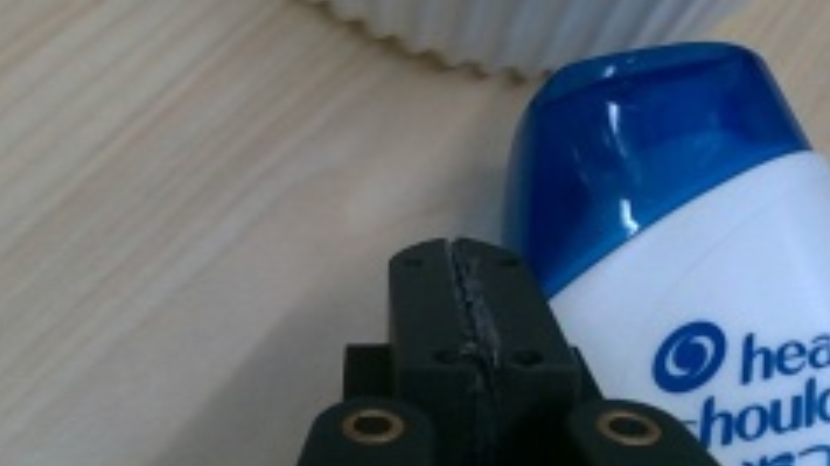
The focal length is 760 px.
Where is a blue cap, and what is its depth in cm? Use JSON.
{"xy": [649, 120], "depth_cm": 9.8}
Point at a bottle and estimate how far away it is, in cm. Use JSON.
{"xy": [681, 225], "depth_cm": 10.8}
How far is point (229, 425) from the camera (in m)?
0.119
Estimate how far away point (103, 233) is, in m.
0.129
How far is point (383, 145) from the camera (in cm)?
14.0
